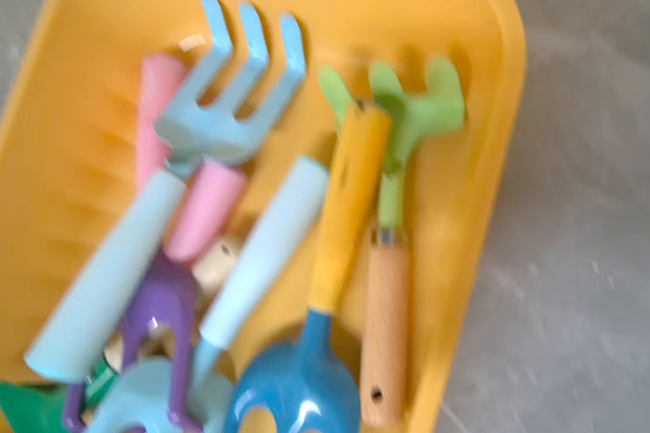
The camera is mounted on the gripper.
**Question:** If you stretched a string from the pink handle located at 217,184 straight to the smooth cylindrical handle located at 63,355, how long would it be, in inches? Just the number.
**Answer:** 4.1

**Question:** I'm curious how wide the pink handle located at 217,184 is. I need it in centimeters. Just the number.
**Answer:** 2.4

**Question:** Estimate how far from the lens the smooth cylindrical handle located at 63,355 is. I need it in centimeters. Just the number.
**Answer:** 18.6

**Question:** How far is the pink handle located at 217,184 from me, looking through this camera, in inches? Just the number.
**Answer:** 8.7

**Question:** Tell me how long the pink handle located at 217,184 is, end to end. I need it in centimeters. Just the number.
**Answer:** 5.7

